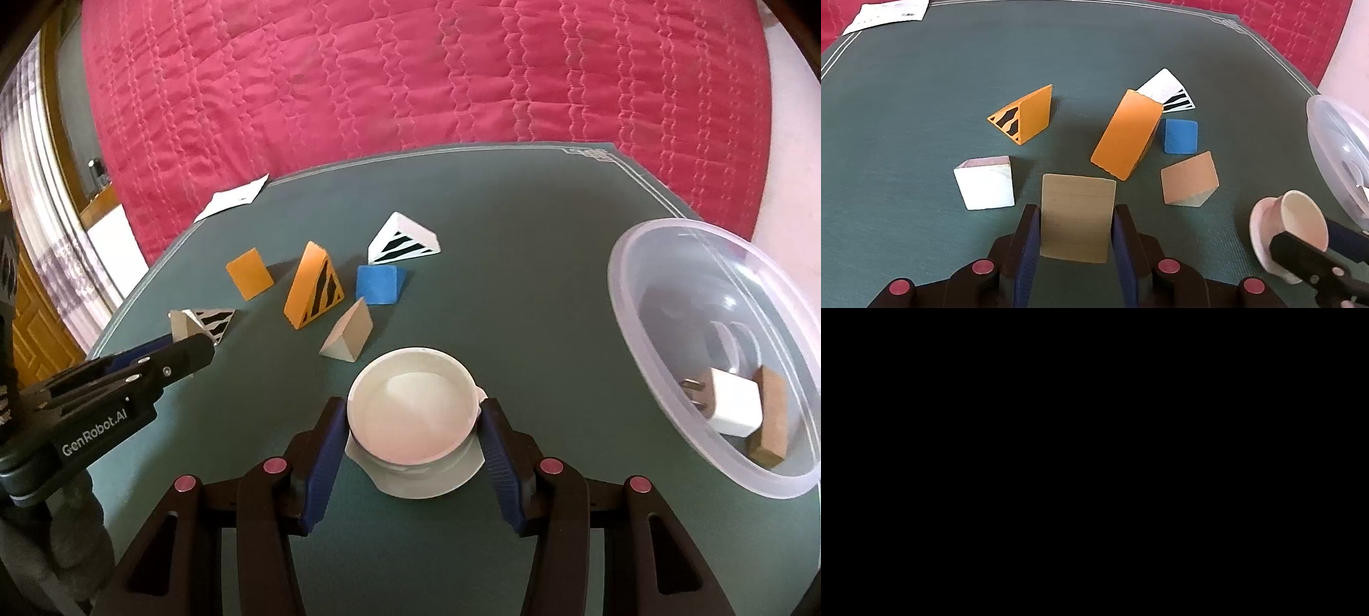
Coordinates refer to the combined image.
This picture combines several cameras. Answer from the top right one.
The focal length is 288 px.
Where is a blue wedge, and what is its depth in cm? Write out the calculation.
Pixel: (1180, 135)
Edges: (1178, 155), (1180, 118)
Size in pixels = sqrt((1180 - 1178)^2 + (155 - 118)^2) = 37 px
Real size ≈ 2.8 cm
Depth = focal length * real size / size in pixels = 288 * 2.8 / 37 = 21.8 cm
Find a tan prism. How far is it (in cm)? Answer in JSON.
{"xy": [1189, 184], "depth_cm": 17.9}
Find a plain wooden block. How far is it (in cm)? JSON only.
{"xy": [1077, 218], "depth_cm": 11.3}
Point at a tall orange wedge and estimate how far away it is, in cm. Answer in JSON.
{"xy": [1125, 134], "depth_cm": 19.6}
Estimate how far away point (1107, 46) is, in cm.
33.5
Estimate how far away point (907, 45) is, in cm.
30.1
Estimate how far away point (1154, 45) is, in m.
0.358
